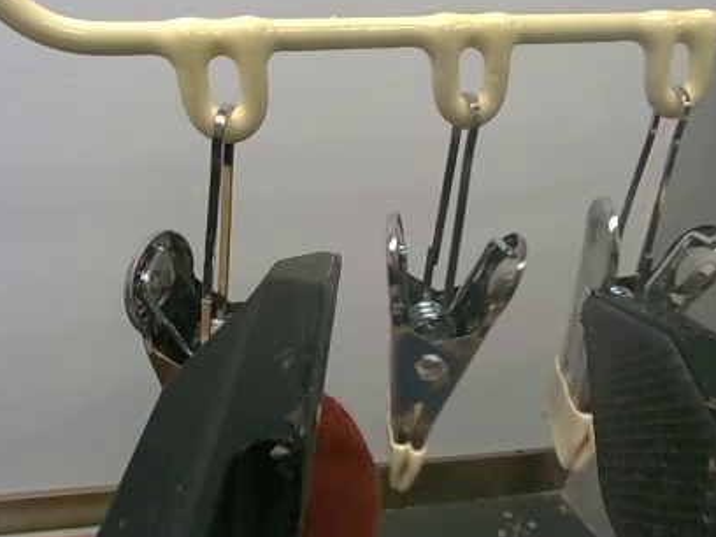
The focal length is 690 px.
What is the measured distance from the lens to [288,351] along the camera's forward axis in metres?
0.075

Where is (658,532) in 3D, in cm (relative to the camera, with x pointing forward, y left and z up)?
(7.3, -3.3, -2.9)

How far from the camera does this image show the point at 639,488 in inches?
3.08

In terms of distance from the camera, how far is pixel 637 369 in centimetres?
8.3

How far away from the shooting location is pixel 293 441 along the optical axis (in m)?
0.066

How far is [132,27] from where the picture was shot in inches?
5.91

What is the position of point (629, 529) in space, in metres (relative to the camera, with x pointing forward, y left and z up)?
(0.080, -0.032, -0.031)

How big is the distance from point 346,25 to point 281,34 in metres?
0.017

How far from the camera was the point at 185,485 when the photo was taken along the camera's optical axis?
0.062 meters

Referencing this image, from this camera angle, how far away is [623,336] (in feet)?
0.293

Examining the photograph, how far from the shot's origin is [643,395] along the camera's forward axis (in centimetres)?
8.0

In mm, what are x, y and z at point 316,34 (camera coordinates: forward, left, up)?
(168, 10, 57)

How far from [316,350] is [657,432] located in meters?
0.040

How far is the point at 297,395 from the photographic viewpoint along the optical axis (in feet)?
0.230
